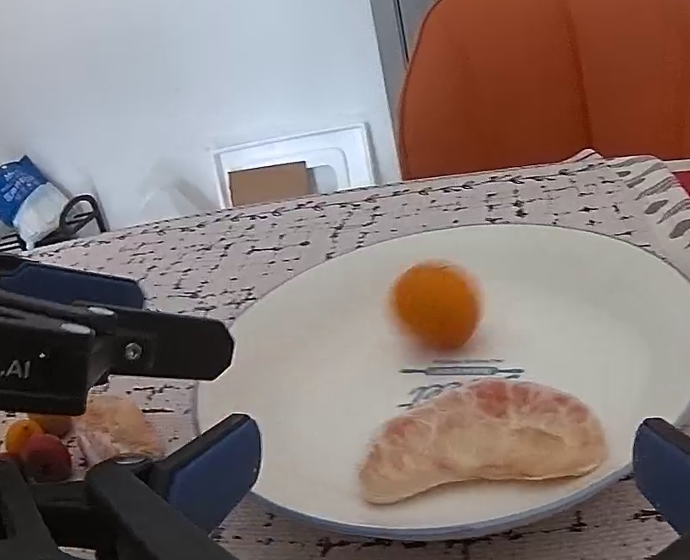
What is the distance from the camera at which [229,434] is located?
0.387 feet

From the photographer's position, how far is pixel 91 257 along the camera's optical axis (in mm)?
554

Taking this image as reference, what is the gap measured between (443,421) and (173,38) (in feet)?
5.758

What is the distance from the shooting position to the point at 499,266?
311mm

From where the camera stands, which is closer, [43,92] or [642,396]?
[642,396]

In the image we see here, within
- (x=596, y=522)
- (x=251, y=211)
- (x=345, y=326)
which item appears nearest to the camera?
(x=596, y=522)

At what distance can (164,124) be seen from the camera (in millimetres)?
1836

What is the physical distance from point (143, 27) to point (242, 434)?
6.099 feet

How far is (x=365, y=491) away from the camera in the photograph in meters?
0.210

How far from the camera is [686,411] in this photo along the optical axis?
0.548 ft

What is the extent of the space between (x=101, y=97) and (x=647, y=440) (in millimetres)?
2003

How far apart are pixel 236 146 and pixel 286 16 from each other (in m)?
0.411

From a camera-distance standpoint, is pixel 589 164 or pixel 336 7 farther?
pixel 336 7

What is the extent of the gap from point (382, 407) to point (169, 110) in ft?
5.695

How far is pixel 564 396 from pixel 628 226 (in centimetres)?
19.6

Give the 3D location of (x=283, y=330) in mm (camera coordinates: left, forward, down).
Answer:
(29, 297, 24)

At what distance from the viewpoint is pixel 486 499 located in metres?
0.200

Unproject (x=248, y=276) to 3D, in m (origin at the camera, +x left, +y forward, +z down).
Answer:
(0.065, 0.423, -0.002)

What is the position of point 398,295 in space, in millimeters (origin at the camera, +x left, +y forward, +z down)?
(-24, 283, 7)

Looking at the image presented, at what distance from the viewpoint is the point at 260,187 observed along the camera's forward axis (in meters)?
1.815

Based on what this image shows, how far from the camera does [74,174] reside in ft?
6.435

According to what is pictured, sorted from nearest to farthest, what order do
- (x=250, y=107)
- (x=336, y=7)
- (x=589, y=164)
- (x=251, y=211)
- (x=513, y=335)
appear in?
(x=513, y=335) → (x=589, y=164) → (x=251, y=211) → (x=336, y=7) → (x=250, y=107)
